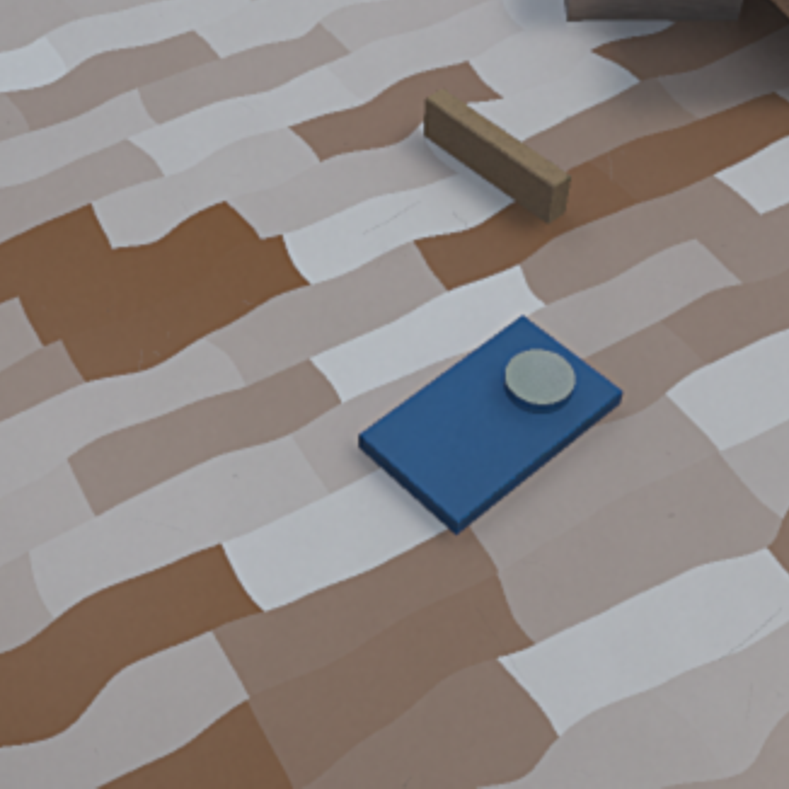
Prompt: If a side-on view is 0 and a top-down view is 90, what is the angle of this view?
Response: ~52°

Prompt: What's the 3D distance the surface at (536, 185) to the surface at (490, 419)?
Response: ~115 mm

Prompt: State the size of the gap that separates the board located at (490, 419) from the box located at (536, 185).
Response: ~57 mm

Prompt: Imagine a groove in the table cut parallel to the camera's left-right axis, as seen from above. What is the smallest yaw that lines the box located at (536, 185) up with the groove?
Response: ~47°

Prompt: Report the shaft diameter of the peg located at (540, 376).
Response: ~25 mm

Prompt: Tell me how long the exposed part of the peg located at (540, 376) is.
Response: ~6 mm

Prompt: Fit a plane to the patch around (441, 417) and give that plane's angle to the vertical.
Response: ~90°

